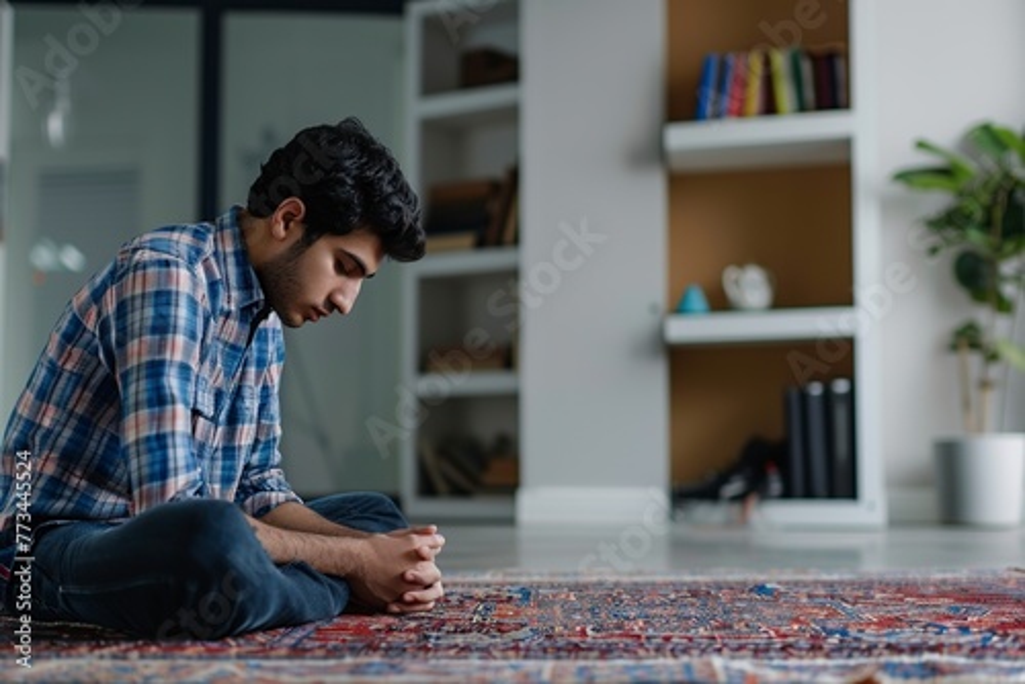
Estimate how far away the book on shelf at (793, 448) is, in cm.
443.0
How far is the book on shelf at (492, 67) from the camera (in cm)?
529.7
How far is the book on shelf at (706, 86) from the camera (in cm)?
462.1
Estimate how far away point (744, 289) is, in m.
4.562
